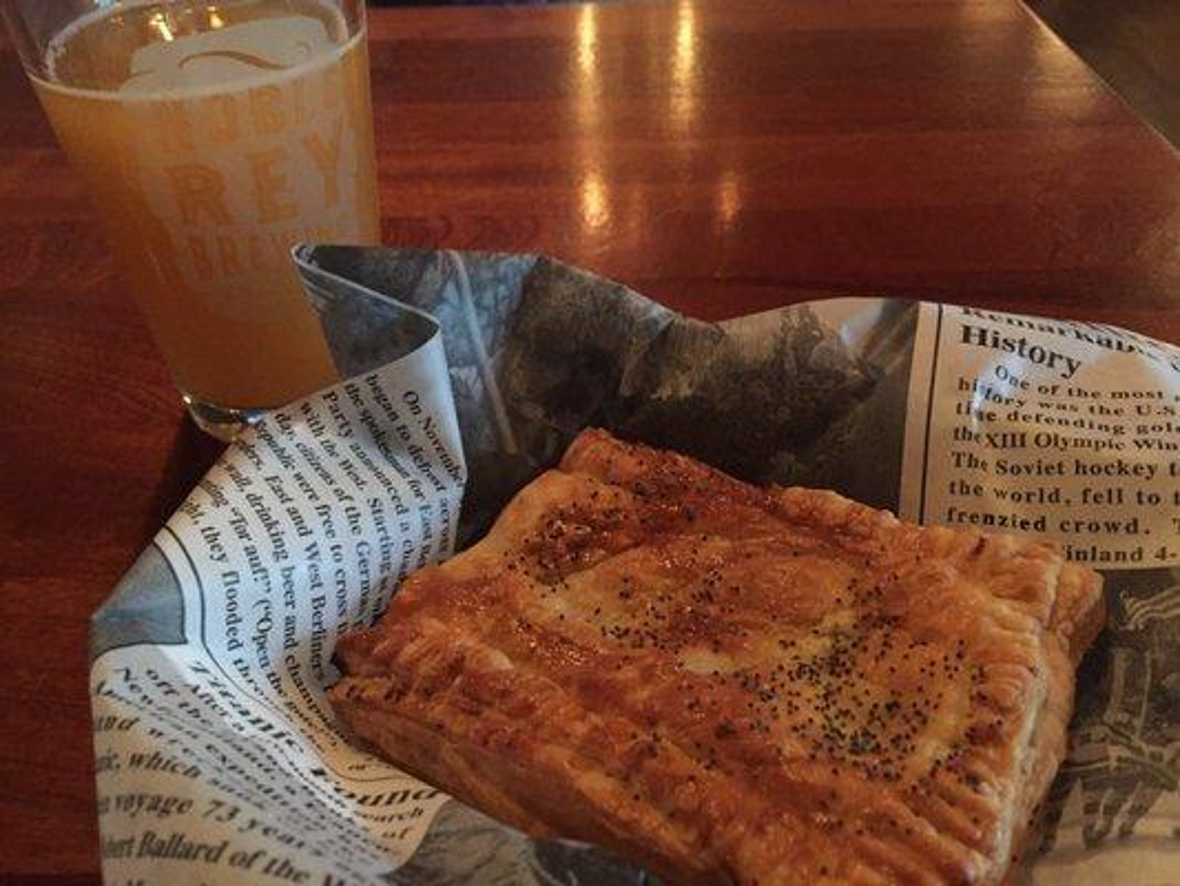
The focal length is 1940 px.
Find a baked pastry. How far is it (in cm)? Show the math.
Position in the image: (729, 676)
Opposite edges: (344, 643), (1068, 709)
Apparent span = √((1068 − 344)² + (709 − 643)²) = 727 px
Physical span ≈ 14.5 cm
Depth = focal length × physical span ÷ apparent span = 1940 × 14.5 ÷ 727 = 38.7 cm
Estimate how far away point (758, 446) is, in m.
0.45
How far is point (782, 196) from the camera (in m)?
0.58
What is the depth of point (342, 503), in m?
0.41
